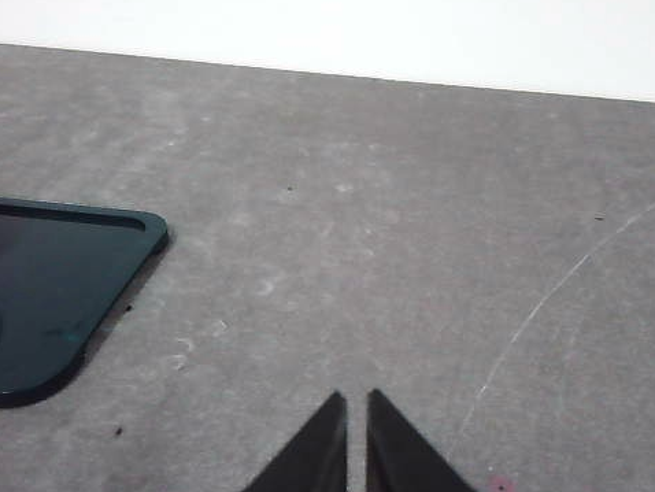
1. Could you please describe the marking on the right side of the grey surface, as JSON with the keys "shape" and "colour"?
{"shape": "thin curved line", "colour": "whitish"}
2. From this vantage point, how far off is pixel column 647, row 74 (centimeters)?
Approximately 66.0 centimetres.
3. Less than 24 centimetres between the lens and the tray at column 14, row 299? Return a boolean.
false
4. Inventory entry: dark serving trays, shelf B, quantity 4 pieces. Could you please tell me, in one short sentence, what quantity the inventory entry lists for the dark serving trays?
The entry lists 4 pieces.
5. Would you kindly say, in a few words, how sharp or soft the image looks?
Somewhat soft and grainy
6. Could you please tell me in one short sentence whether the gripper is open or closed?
The gripper is almost closed, with a narrow gap between its fingertips.
